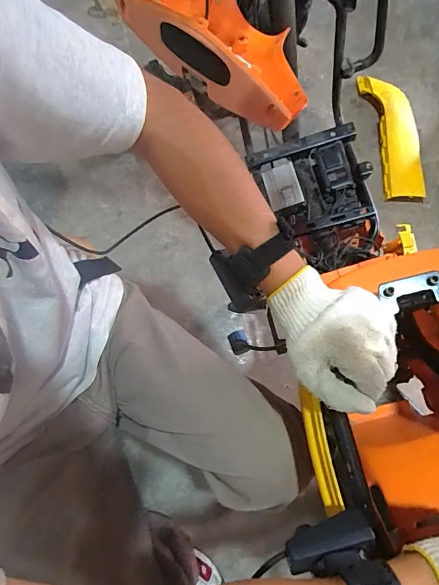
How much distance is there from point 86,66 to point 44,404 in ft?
1.20

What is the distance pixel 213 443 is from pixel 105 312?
216 mm

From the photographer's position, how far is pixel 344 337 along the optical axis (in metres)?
0.33

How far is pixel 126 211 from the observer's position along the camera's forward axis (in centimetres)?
102.7

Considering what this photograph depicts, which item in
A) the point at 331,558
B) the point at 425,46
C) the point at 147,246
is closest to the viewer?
the point at 331,558

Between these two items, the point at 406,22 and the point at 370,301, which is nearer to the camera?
the point at 370,301

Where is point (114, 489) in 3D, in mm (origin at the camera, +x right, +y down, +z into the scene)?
(-134, 252, 493)

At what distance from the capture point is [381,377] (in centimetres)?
33.1

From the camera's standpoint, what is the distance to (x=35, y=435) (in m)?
0.46

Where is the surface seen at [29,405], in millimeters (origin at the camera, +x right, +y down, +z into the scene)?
(-224, 133, 456)

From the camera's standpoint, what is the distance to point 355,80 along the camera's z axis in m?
1.12

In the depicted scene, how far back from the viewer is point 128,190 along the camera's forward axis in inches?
41.01

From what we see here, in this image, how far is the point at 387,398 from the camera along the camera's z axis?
0.70 meters

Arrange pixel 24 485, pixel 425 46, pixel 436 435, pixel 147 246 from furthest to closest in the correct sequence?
pixel 425 46 → pixel 147 246 → pixel 436 435 → pixel 24 485

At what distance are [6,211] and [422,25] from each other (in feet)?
4.71

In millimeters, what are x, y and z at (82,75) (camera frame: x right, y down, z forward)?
(-100, -159, 284)

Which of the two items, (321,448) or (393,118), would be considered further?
(393,118)

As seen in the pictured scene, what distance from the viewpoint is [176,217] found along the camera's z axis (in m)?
1.03

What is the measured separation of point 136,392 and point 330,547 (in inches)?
10.99

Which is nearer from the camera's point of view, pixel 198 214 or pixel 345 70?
pixel 198 214

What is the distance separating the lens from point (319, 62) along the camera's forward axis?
1160mm

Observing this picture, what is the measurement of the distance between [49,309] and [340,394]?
0.952 ft

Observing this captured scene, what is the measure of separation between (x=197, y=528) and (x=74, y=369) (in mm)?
593
